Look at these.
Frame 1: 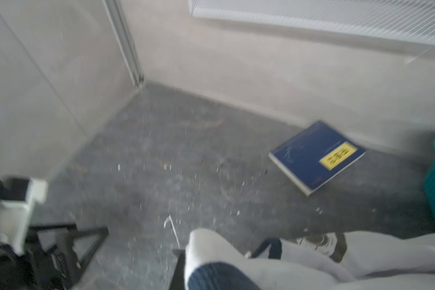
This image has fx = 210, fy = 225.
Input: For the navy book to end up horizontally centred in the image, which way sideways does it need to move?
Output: Left
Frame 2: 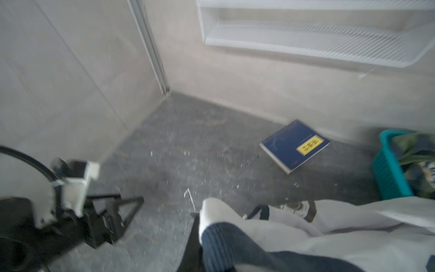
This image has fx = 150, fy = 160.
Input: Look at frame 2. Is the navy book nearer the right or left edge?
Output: Right
